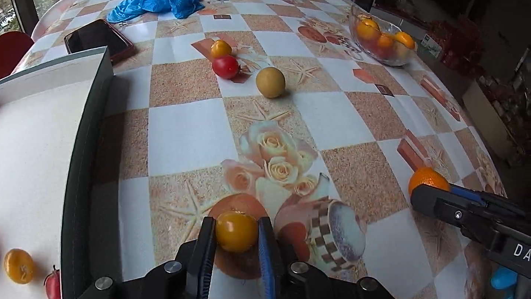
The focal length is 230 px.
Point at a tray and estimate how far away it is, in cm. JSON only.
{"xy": [89, 119], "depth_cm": 13.6}
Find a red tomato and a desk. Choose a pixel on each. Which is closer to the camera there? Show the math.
Red tomato: pixel (226, 66), depth ≈ 19.0 cm
Desk: pixel (183, 134), depth ≈ 16.6 cm
Depths: 16.6 < 19.0
Closer: desk
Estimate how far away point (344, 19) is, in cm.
35.9
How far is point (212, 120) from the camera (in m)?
0.175
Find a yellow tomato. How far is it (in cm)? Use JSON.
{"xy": [236, 237], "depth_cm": 10.9}
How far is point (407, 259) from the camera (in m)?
0.124
